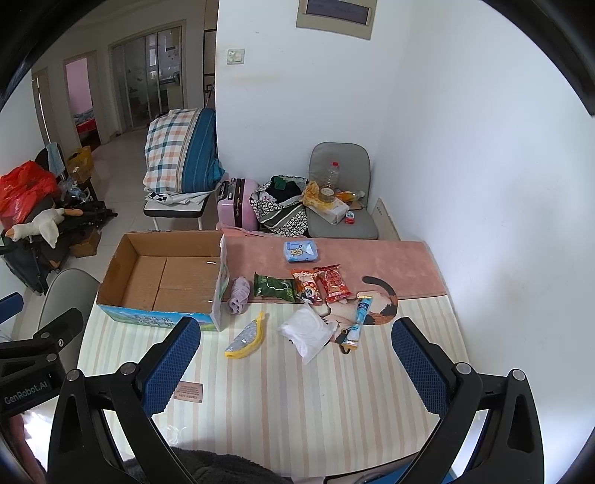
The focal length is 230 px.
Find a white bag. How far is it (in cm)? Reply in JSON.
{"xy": [306, 330], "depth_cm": 51.4}
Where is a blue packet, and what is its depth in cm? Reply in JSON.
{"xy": [298, 251], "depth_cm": 69.8}
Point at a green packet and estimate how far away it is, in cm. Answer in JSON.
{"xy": [267, 286], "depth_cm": 58.6}
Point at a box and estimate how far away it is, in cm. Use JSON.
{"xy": [162, 278], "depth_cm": 60.2}
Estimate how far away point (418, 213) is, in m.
0.898
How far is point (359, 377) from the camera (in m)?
0.493
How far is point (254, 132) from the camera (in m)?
1.185
